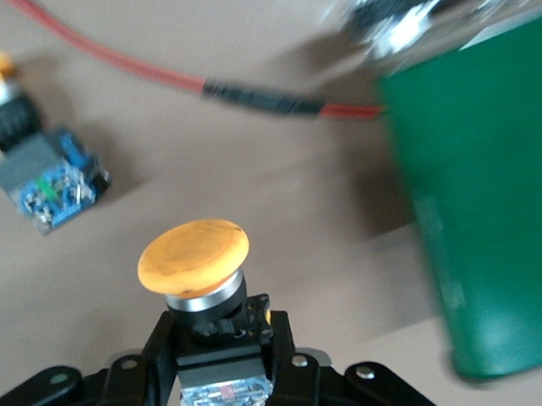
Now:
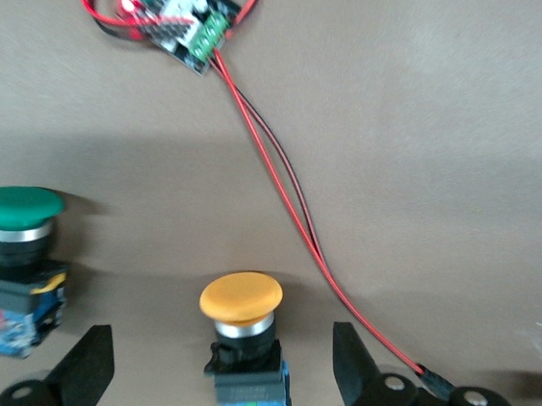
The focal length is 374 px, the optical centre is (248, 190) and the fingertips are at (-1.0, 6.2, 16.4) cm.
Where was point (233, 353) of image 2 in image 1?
out of view
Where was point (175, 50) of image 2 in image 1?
out of view
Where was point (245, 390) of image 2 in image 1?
[20, 166]
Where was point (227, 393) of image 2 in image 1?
[8, 177]
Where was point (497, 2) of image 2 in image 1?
out of view
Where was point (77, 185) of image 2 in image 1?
out of view
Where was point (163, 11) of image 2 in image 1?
out of view
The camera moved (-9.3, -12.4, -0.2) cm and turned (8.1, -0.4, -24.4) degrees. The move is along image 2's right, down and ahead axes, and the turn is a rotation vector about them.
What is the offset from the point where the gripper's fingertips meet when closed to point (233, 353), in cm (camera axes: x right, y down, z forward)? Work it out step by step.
Same point in image 1: out of view, so can't triangulate
Estimated depth ≈ 17.5 cm
Right of the camera = (x - centre x) · depth / focal length = (233 - 248) · 17.5 / 374 = -0.7 cm
Down from the camera = (y - centre y) · depth / focal length = (353 - 190) · 17.5 / 374 = 7.6 cm
Offset = (right, down, depth) - fingertips = (-0.7, 7.6, 17.5) - (-1.0, 6.2, 16.4) = (0.3, 1.4, 1.1) cm
Is that point where the fingertips would close? maybe
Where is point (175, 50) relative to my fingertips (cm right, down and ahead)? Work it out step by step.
Same point in image 1: out of view, so can't triangulate
Estimated depth ≈ 17.3 cm
Right of the camera = (x - centre x) · depth / focal length = (175 - 248) · 17.3 / 374 = -3.4 cm
Down from the camera = (y - centre y) · depth / focal length = (50 - 190) · 17.3 / 374 = -6.5 cm
Offset = (right, down, depth) - fingertips = (-3.4, -6.5, 17.3) - (-1.0, 6.2, 16.4) = (-2.4, -12.7, 0.9) cm
Is that point where the fingertips would close? no
